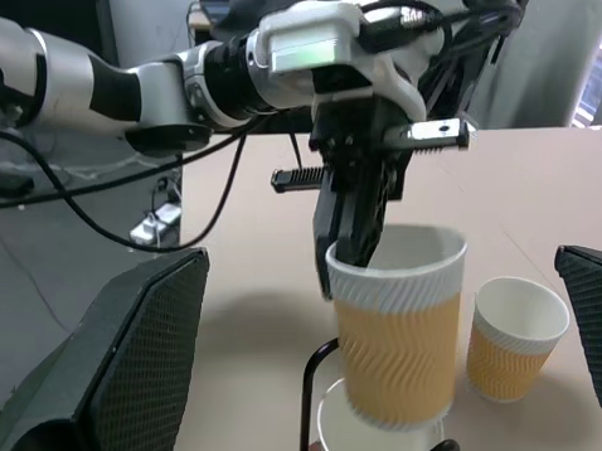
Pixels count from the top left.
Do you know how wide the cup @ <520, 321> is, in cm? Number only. 6.1
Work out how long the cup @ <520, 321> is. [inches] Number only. 3.9
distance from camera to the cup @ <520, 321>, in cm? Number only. 40.5
